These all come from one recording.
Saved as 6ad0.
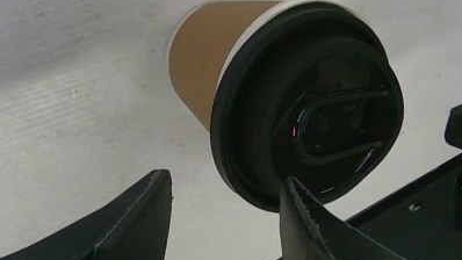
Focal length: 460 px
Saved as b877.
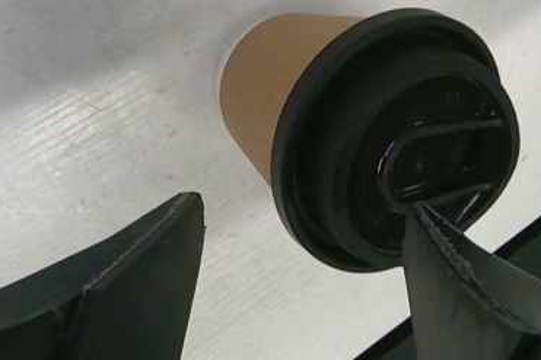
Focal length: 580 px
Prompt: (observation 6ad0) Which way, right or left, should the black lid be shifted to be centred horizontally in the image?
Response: left

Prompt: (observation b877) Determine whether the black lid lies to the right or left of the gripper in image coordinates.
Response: right

